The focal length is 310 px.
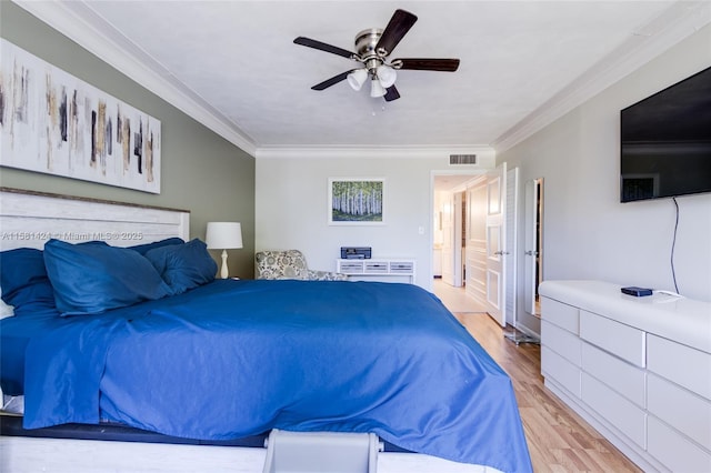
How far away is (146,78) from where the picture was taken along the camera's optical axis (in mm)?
2389

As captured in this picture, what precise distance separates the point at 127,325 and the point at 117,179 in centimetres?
131

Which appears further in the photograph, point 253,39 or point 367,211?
point 367,211

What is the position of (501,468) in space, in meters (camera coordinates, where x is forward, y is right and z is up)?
(1.18, 0.56, -0.89)

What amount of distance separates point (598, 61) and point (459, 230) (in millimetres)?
4994

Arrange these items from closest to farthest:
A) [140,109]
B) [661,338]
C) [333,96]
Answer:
[661,338]
[140,109]
[333,96]

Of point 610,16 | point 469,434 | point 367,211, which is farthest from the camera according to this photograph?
point 367,211

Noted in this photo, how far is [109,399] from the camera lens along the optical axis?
130cm

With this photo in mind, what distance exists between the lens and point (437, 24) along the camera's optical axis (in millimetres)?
1853

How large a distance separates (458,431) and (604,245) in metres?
2.08

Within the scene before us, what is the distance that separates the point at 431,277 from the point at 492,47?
3218mm

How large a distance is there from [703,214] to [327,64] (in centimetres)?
249

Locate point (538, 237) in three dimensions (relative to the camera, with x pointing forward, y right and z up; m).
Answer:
(3.40, 2.02, -0.01)

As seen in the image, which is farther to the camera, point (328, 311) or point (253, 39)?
point (253, 39)

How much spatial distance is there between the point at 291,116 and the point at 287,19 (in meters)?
1.55

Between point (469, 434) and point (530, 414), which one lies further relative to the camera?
point (530, 414)

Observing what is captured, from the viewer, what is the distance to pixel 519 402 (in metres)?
2.19

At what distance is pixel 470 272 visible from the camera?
5.69 metres

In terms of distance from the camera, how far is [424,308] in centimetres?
171

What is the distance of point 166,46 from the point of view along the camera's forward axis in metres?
2.09

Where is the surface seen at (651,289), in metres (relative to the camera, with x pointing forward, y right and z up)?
(1.91, 1.84, -0.33)

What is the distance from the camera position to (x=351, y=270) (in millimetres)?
4488

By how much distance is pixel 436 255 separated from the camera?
8641 mm
